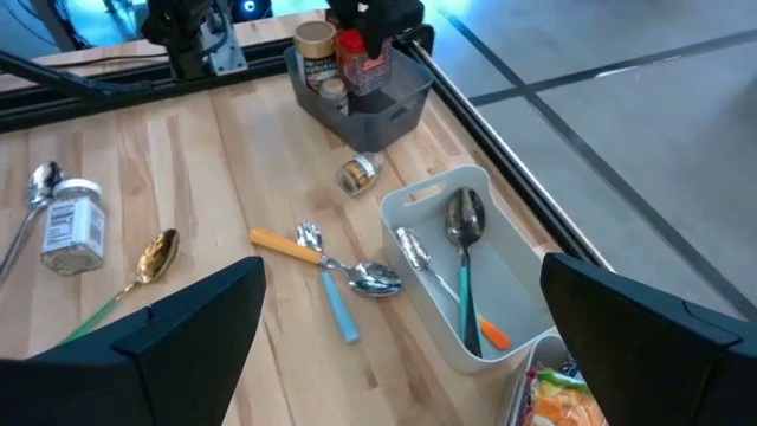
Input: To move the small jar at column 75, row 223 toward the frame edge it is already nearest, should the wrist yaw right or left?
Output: Right
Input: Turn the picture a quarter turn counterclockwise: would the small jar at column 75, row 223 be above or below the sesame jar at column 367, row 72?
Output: Below
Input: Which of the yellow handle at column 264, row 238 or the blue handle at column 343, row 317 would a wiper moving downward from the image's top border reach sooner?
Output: The yellow handle
